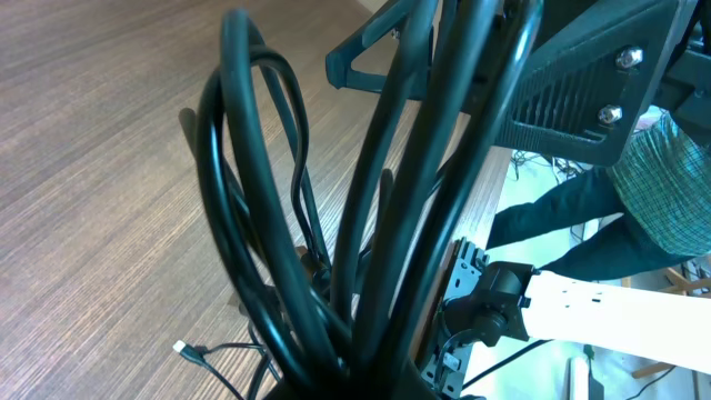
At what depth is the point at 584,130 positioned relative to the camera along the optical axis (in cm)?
14.2

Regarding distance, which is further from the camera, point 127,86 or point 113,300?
point 127,86

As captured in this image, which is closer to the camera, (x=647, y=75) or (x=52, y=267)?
(x=647, y=75)

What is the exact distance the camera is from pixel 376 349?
76 millimetres

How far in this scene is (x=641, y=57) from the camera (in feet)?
0.418

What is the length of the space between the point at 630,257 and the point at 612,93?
1.120 metres

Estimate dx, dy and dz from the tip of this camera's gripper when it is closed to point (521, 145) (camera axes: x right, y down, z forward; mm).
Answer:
(65, -55, 44)

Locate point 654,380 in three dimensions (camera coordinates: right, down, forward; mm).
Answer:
(1390, 836, 1658)

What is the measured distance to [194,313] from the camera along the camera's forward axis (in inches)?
16.23

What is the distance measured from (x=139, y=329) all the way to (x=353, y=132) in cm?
42.6

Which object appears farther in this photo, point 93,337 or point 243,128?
point 93,337

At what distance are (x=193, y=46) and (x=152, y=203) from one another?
28.3 cm

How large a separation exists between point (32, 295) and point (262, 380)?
0.824 ft

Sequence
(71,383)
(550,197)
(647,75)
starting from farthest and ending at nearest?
(550,197), (71,383), (647,75)

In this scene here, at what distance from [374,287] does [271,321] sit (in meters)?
0.022

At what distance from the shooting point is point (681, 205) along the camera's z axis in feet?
2.748

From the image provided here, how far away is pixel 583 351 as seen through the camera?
5.426ft

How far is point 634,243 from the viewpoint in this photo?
0.979m

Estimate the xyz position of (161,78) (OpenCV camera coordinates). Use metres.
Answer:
(-0.286, -0.180, 0.526)

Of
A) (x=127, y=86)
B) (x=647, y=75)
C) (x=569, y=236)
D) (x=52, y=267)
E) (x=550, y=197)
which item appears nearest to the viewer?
(x=647, y=75)

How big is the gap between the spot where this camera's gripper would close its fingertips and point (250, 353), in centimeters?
37.5

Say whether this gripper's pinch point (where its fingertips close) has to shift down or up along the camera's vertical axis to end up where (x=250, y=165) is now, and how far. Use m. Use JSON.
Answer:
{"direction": "up", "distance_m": 0.040}

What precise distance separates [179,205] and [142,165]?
0.071m

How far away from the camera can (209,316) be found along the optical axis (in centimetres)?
41.8

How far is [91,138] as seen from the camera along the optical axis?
0.449 meters

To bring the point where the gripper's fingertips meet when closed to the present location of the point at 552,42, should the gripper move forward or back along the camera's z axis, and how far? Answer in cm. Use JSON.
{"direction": "forward", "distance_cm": 2.7}

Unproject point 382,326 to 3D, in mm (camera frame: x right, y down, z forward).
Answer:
(6, 27, 76)
